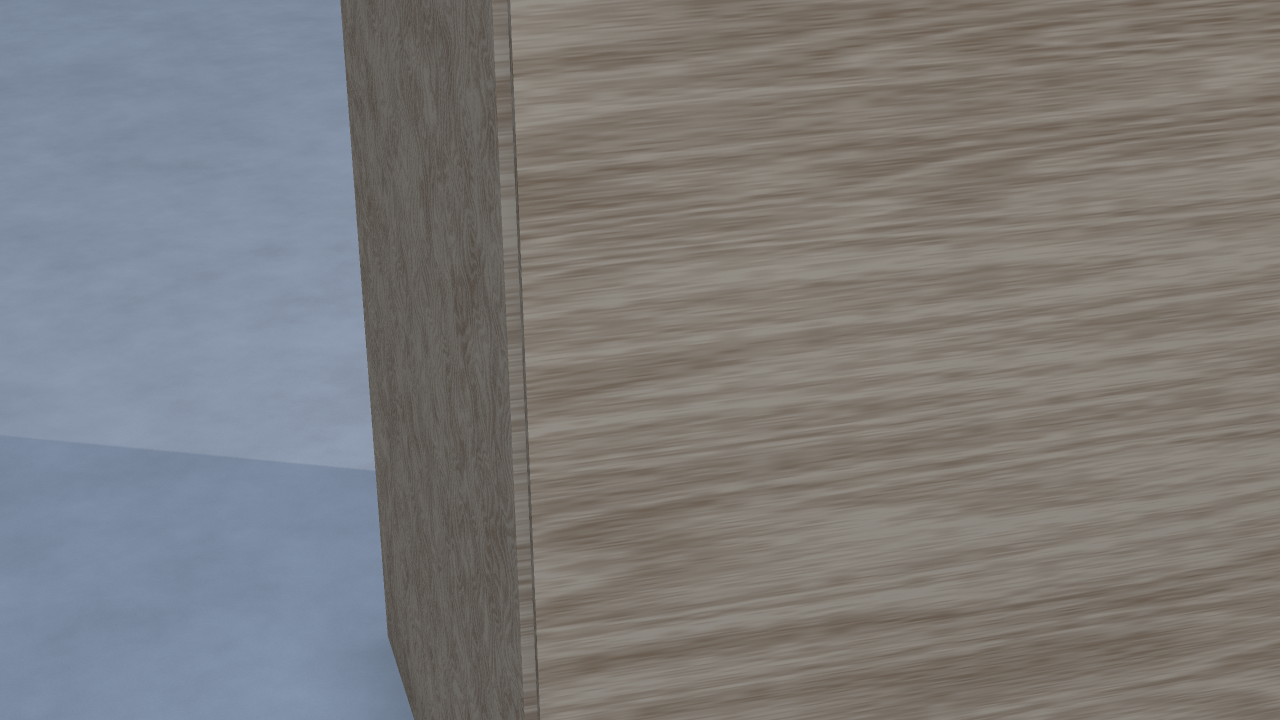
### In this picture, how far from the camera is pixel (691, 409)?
Roughly 54.7 cm.

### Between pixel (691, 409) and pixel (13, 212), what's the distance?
Roughly 98.5 cm.

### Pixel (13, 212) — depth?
Roughly 142.0 cm.

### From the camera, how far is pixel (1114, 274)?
Roughly 56.6 cm.

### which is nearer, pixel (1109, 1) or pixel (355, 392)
Pixel (1109, 1).

